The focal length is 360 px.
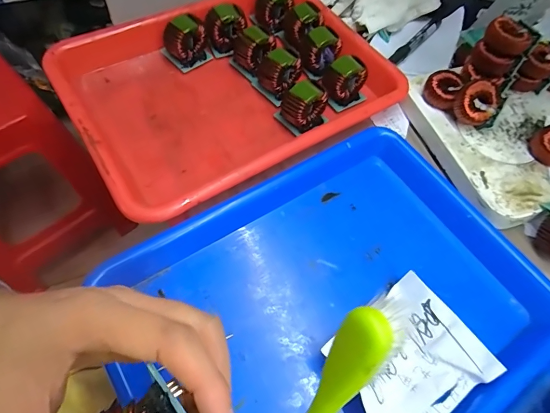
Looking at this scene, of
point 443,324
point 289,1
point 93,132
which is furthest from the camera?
point 289,1

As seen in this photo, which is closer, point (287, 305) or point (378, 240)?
point (287, 305)

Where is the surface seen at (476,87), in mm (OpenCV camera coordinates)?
(207, -122, 374)

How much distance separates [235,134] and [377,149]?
15.4 cm

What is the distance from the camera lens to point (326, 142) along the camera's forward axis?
1.214 ft

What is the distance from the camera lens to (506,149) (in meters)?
0.389

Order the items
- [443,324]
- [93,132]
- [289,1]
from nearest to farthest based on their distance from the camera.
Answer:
[443,324], [93,132], [289,1]

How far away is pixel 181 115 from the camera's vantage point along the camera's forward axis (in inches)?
15.90

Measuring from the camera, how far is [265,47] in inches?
16.44

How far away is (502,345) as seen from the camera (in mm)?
294

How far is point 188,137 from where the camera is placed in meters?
0.392

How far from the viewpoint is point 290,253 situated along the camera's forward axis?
330 millimetres

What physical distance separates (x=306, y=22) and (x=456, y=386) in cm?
41.2

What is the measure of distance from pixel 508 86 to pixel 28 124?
81.8cm

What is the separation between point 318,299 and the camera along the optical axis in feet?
1.033

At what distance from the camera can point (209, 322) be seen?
0.161m

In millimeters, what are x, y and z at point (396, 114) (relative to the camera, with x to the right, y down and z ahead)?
(145, -110, 433)

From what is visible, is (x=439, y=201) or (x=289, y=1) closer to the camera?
(x=439, y=201)

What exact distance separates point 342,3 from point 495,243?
0.382 metres

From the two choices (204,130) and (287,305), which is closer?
(287,305)

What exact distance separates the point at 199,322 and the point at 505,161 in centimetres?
36.6

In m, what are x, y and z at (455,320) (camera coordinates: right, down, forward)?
(0.142, 0.089, 0.286)

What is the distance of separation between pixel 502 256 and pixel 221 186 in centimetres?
26.0
